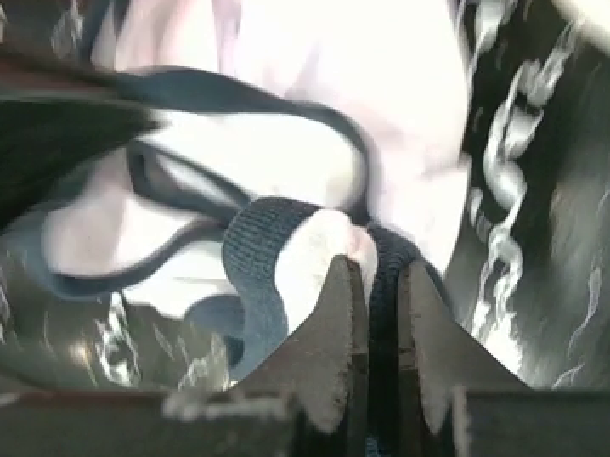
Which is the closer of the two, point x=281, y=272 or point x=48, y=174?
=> point x=281, y=272
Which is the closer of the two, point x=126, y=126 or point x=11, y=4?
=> point x=126, y=126
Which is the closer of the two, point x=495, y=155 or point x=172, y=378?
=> point x=495, y=155
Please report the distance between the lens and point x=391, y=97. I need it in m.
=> roughly 0.335 meters
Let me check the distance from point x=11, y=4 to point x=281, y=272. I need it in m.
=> roughly 0.356 meters
